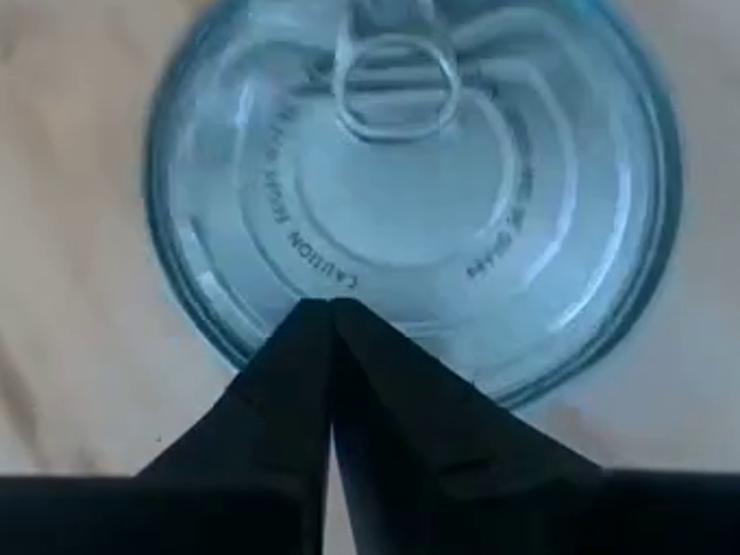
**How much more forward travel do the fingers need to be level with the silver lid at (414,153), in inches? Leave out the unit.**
1.0

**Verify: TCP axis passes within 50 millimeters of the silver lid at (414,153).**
yes

